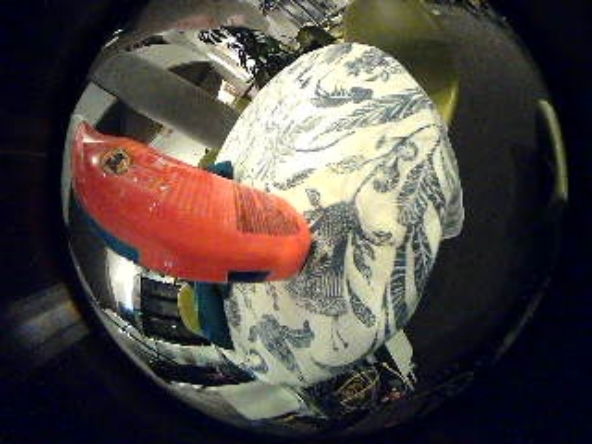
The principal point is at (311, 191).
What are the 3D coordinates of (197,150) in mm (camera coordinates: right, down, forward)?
(-4771, -1386, 4443)

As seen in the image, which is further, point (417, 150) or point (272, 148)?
point (272, 148)

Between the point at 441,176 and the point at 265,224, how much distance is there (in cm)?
10.6

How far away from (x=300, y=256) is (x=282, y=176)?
100 mm

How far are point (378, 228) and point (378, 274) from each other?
2.7cm

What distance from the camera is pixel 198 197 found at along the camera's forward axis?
54 mm

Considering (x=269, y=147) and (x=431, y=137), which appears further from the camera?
(x=269, y=147)

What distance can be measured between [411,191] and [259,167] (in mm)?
207

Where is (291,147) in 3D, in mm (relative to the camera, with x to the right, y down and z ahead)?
(-30, -48, 172)

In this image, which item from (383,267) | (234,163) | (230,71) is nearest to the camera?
(383,267)

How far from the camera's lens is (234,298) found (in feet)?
0.48

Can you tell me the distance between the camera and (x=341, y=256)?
85 mm

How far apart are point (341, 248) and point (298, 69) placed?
428mm

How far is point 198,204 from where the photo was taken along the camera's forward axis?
0.05 m

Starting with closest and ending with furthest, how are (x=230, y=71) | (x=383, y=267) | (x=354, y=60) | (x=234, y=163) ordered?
(x=383, y=267), (x=354, y=60), (x=234, y=163), (x=230, y=71)

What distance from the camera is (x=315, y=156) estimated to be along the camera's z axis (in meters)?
0.14

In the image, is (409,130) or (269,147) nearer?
(409,130)

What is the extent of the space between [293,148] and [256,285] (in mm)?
168

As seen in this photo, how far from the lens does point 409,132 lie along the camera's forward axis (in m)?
0.08

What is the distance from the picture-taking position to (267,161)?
20.3 cm

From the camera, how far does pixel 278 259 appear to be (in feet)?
0.23

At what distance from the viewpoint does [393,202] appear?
7.6cm

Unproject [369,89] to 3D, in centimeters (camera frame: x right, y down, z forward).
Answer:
(5.6, -9.8, 12.0)
